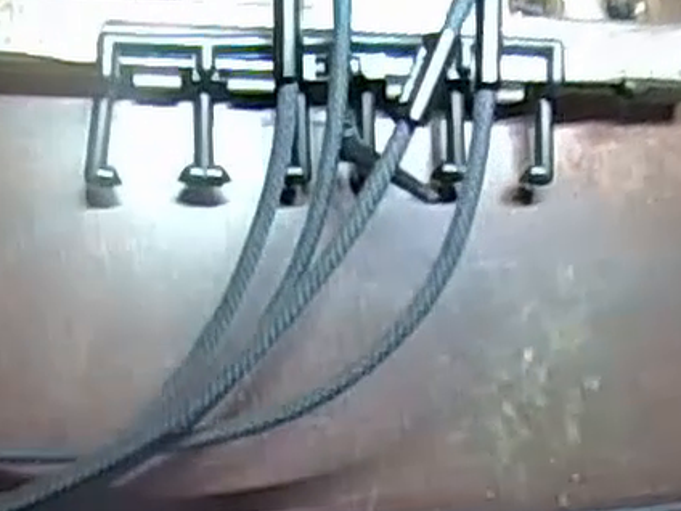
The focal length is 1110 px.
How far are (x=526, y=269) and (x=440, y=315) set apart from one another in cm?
2.5

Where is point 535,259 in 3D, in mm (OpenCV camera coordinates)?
(49, 1, 279)

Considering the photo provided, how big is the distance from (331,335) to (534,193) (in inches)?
2.47

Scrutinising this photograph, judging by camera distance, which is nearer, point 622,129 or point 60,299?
point 60,299

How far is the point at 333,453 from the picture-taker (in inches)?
10.41

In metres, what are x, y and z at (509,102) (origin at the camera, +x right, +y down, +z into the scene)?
(0.041, -0.037, 0.273)

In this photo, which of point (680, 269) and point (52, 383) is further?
point (680, 269)

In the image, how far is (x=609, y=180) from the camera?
28.5 cm

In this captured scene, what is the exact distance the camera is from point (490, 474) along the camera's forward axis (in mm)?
270

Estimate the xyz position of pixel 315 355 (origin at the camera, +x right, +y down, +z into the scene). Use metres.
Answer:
(-0.006, 0.024, 0.265)

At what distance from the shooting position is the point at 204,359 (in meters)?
0.246

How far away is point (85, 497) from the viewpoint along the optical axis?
0.248 m

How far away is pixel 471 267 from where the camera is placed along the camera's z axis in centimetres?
27.6

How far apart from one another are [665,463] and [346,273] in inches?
3.65

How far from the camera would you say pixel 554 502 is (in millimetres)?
271

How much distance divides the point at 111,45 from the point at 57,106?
2.6cm

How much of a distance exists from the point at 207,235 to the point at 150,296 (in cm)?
2.0

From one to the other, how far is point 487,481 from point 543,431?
0.061ft

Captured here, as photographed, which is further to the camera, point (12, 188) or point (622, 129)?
point (622, 129)

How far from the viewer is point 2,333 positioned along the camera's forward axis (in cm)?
25.7

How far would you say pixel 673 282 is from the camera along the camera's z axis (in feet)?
0.931
